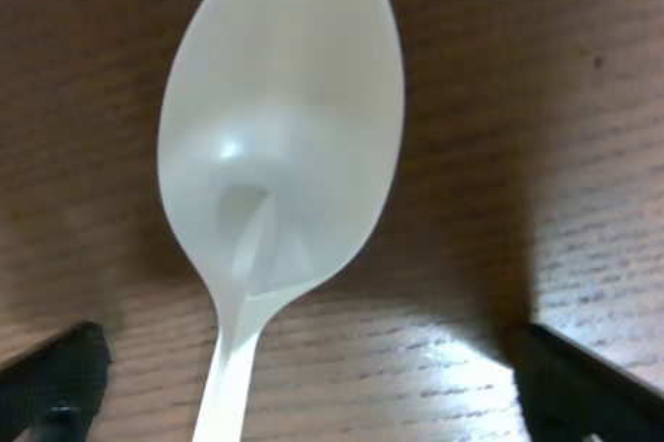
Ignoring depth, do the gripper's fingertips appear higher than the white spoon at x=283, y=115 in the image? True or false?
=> False
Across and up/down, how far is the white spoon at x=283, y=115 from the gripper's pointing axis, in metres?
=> 0.003 left, 0.047 up
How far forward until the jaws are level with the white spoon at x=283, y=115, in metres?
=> 0.007
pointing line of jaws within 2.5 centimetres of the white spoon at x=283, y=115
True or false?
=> False
